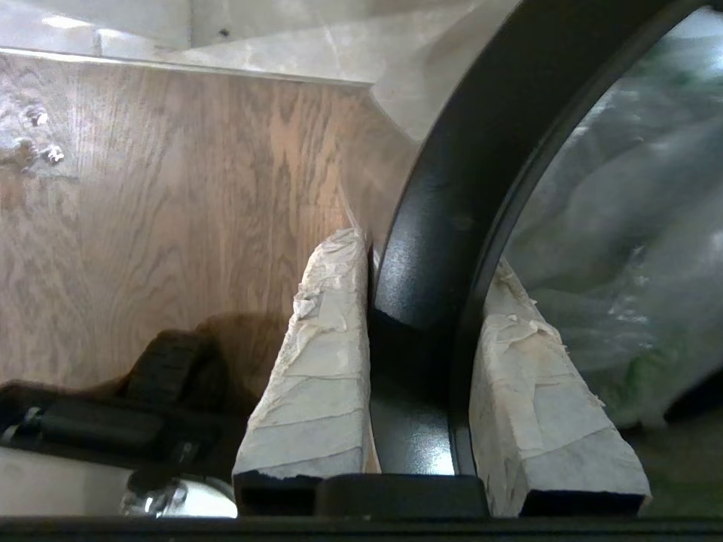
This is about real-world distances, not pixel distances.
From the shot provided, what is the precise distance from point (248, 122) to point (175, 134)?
0.085 meters

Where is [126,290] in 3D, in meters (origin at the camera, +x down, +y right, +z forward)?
(0.024, -0.290, 0.601)

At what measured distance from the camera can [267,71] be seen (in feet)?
1.663

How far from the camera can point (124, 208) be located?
1.872 feet

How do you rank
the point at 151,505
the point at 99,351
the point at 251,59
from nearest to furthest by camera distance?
the point at 151,505, the point at 251,59, the point at 99,351

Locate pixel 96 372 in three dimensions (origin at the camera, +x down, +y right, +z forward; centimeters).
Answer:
(13.3, -34.8, 63.9)

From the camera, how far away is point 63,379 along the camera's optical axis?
2.123 ft

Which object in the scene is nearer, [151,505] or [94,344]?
[151,505]

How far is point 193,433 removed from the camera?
1.351 ft

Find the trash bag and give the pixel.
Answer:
(660, 226)

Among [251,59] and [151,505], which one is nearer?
[151,505]

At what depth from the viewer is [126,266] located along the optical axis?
591mm

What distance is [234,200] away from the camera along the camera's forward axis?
552mm

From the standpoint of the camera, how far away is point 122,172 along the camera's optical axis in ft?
1.829

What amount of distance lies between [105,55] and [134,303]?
284 millimetres

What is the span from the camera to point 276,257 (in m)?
0.566

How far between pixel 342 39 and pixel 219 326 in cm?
35.6

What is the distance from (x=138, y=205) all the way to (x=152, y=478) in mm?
331
